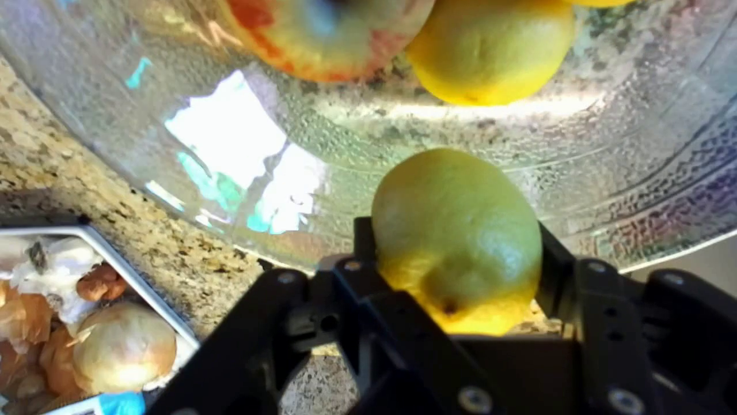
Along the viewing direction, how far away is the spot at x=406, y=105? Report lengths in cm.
Approximately 25.6 centimetres.
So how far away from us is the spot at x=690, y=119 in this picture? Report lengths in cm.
Approximately 21.2 centimetres.
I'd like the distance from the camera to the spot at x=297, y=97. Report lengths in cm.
Approximately 23.5 centimetres.
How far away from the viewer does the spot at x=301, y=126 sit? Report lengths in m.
Approximately 0.246 metres.
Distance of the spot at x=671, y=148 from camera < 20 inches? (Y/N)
Y.
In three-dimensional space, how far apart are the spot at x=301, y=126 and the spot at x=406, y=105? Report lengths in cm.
Approximately 6.5 centimetres.
